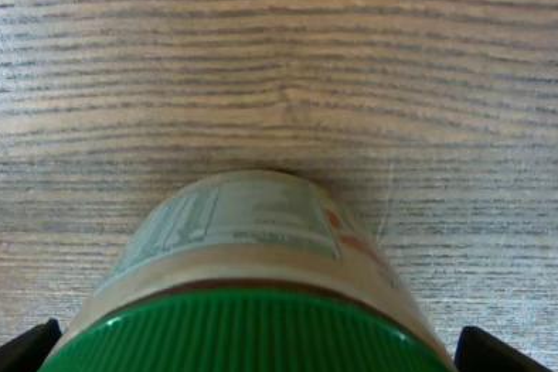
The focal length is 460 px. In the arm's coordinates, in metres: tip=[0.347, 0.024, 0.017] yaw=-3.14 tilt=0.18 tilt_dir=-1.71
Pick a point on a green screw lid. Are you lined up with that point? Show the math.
Green screw lid: pixel (249, 362)
Going straight down, the gripper lands at: (255, 283)
Gap right in the image: about -0.002 m
Gap up in the image: about 0.022 m, after correcting for the viewing angle (in raw pixels, the point is below the landing spot)
Image right, in the arm's axes = (cos(yaw), sin(yaw)) = (cos(-3.14), sin(-3.14)) = (-1.000, -0.002)
Image up, in the arm's axes = (-sin(yaw), cos(yaw)) = (0.002, -1.000)
Move = gap right * image right + gap up * image up = -0.002 * (-1.000, -0.002) + 0.022 * (0.002, -1.000) = (0.002, -0.022) m
New position = tip + move = (0.347, 0.024) + (0.002, -0.022) = (0.349, 0.002) m
Length of the move = sqrt(0.002^2 + (-0.022)^2) = 0.022 m
Lined up (within 0.02 m)? 0.022 >= 0.02, so no
